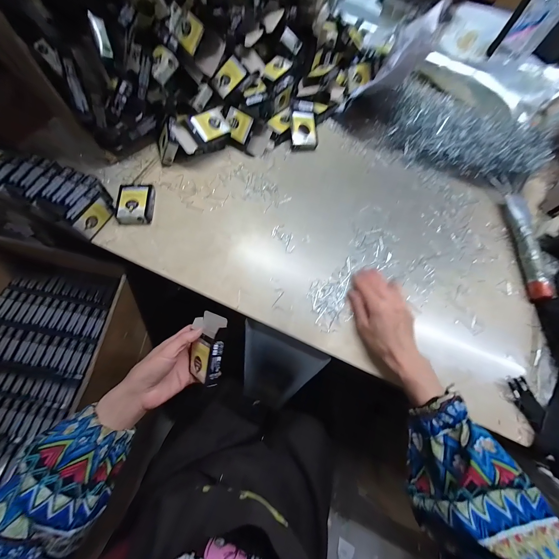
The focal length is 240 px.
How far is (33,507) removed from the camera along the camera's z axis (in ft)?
0.77

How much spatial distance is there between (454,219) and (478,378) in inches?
11.49

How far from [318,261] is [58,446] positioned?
41.3 cm

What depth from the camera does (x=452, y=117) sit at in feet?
1.52

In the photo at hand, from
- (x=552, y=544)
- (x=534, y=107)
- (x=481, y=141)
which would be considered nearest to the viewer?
(x=552, y=544)

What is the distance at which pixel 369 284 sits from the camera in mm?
379

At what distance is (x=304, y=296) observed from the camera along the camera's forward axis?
39.8 centimetres

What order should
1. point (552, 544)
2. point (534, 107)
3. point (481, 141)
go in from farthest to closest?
1. point (534, 107)
2. point (481, 141)
3. point (552, 544)

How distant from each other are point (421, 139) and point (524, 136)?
0.553ft

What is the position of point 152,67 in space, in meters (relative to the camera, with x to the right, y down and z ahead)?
(-0.217, -0.362, 0.407)

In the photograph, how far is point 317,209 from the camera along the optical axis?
46.4 cm

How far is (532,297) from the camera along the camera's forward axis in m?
0.40

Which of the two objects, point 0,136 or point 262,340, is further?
point 0,136

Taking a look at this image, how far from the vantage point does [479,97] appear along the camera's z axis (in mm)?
572

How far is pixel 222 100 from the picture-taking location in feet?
1.61

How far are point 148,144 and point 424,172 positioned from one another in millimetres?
587

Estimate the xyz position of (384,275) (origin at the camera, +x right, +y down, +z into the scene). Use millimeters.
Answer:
(182, -8, 415)

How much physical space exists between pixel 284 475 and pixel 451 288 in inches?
18.42

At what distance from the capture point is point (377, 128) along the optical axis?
0.55 metres

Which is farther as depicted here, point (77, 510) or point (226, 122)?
point (226, 122)

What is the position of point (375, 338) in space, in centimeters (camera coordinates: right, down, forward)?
(13.7, 8.5, 34.3)

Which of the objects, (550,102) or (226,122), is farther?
(550,102)

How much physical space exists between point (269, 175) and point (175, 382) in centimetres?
41.1
